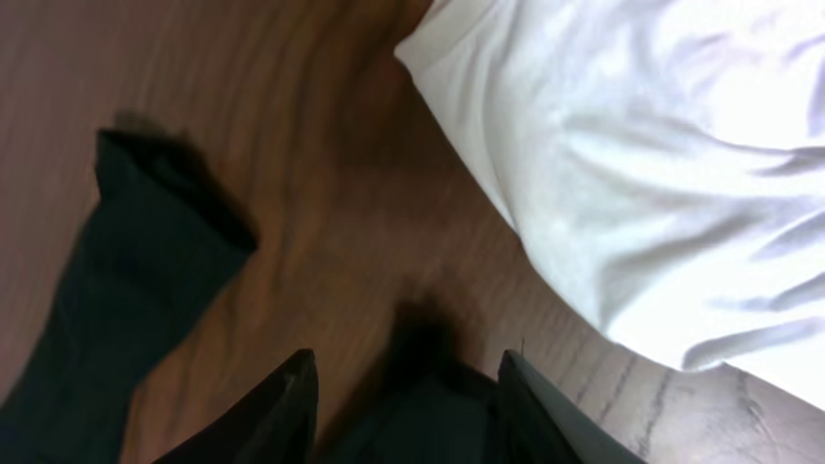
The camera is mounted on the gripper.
remaining stroke from fingertips to the white cloth at (628, 110):
78 millimetres.
the dark fabric at (164, 245) L-R distance from jaws:
Left 113 millimetres.
sideways move to the white cloth at (628, 110):
Right 76 millimetres.
the dark fabric at (164, 245) approach depth from the gripper tips:
99 millimetres.
